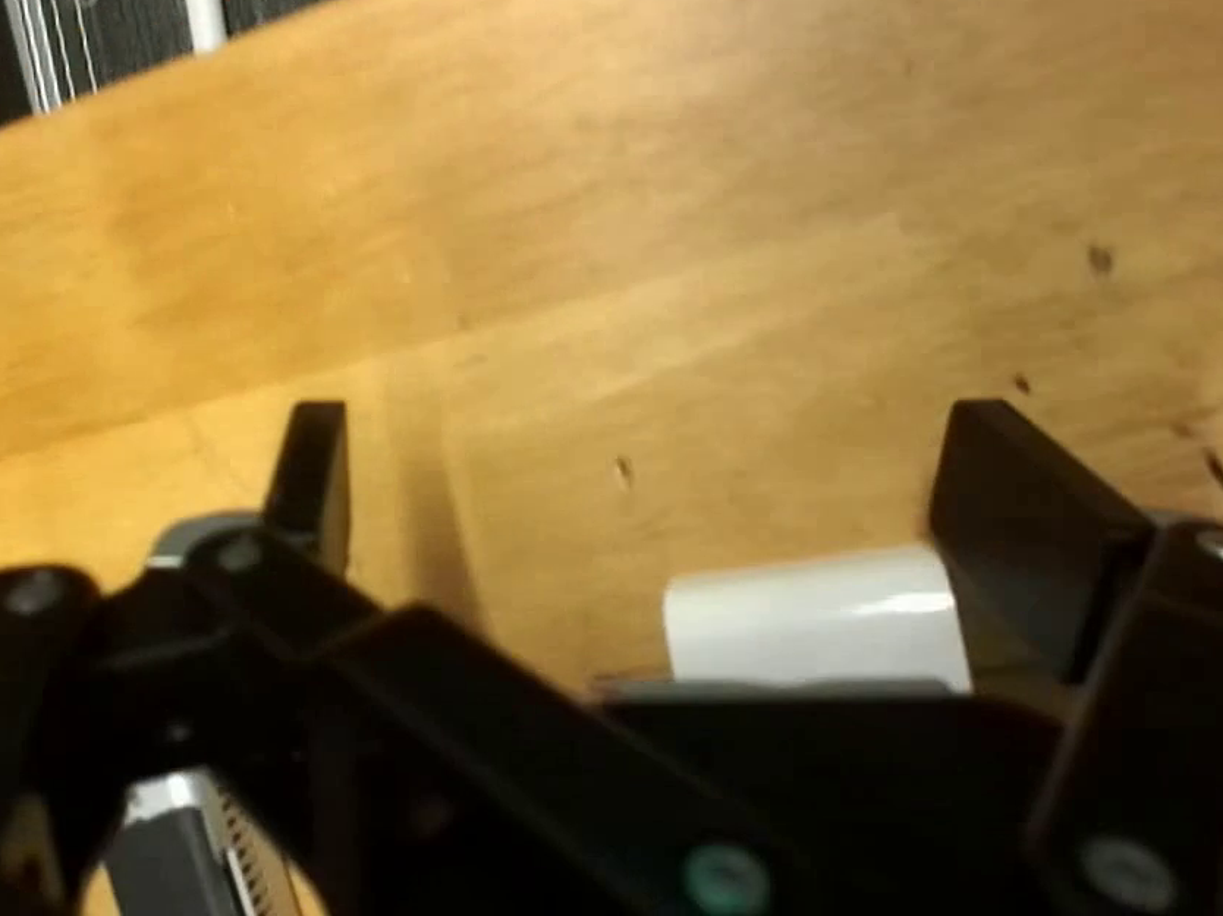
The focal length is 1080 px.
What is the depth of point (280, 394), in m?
0.213
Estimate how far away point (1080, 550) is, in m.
0.127
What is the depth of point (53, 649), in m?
0.096
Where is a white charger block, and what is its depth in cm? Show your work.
Location: (820, 620)
Opposite edges: (663, 618), (958, 618)
Size in pixels = 958 - 663 = 295 px
True size ~ 4.2 cm
Depth = focal length * true size / size in pixels = 1080 * 4.2 / 295 = 15.4 cm
